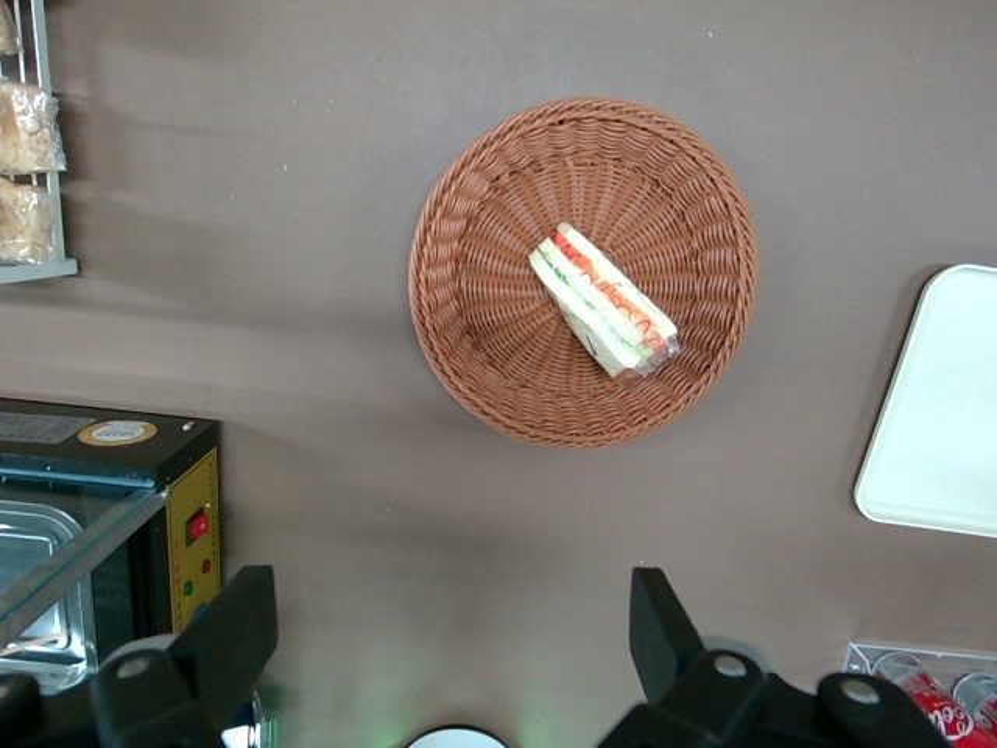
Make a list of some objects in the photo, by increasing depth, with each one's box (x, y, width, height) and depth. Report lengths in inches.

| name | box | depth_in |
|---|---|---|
| black yellow toaster oven | [0, 399, 223, 294] | 17.0 |
| wrapped sandwich | [530, 223, 149, 156] | 17.8 |
| bagged bread | [0, 178, 53, 85] | 19.6 |
| brown wicker basket | [410, 98, 347, 349] | 20.8 |
| metal tray | [0, 499, 98, 194] | 21.5 |
| white tray | [855, 265, 142, 271] | 24.0 |
| red soda can | [874, 651, 123, 97] | 26.3 |

